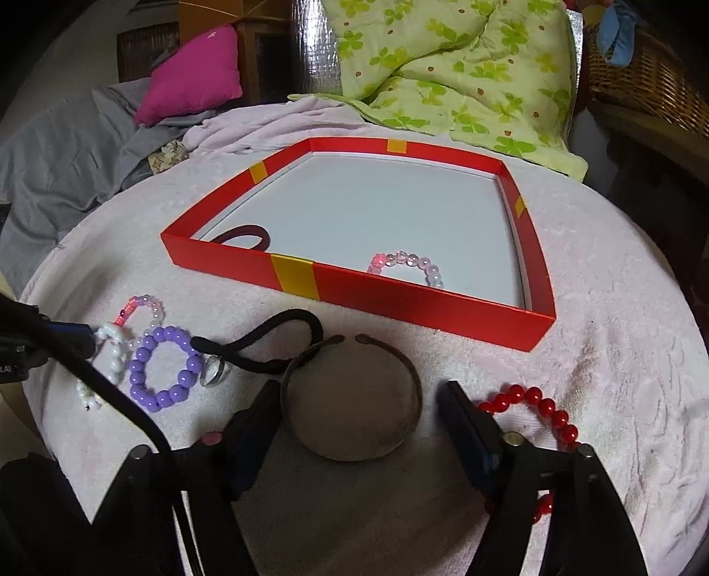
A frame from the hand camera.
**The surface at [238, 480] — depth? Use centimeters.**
6.4

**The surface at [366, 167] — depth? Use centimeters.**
29.3

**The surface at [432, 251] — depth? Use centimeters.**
18.2

